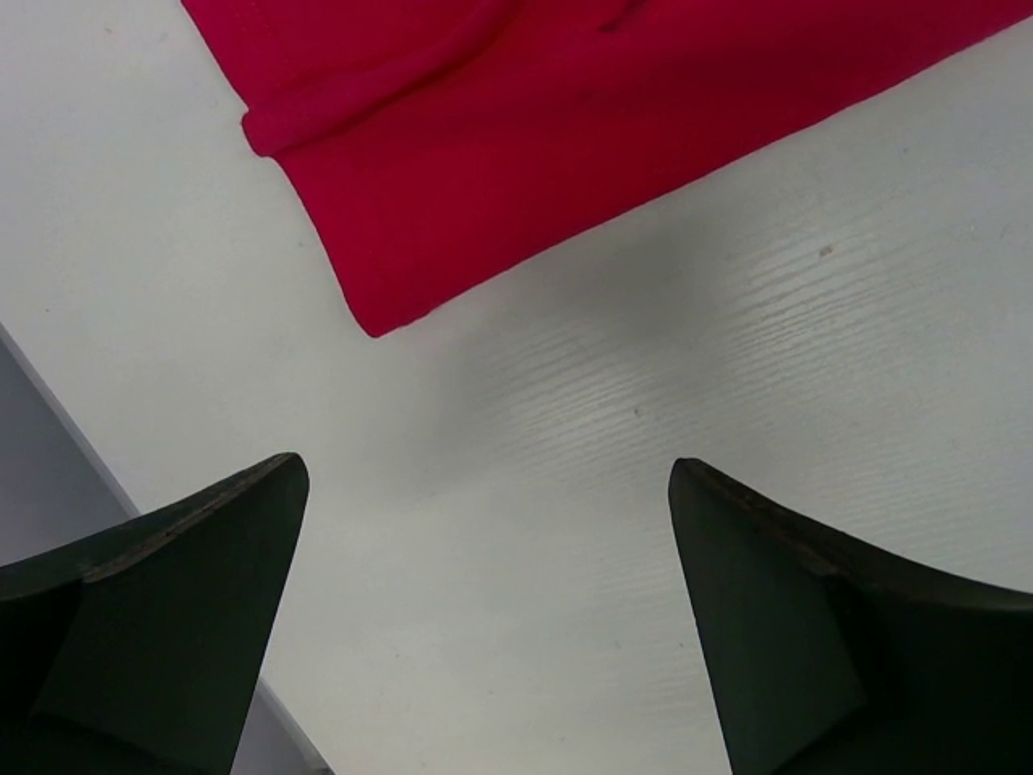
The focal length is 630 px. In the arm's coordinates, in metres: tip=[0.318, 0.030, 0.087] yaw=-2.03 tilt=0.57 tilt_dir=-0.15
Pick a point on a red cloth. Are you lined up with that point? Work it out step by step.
Red cloth: pixel (449, 138)
Where the gripper would land: (536, 377)
Offset right in the image: about -0.025 m
Offset up in the image: about 0.076 m
Image right, in the arm's axes = (cos(yaw), sin(yaw)) = (cos(-2.03), sin(-2.03)) = (-0.443, -0.896)
Image up, in the arm's axes = (-sin(yaw), cos(yaw)) = (0.896, -0.443)
Move = offset right * image right + offset up * image up = -0.025 * (-0.443, -0.896) + 0.076 * (0.896, -0.443) = (0.079, -0.011) m
Target = tip + move = (0.318, 0.030) + (0.079, -0.011) = (0.397, 0.019) m
Length of the move = sqrt(0.079^2 + (-0.011)^2) = 0.080 m
Lined up (within 0.02 m)? 0.080 >= 0.02, so no
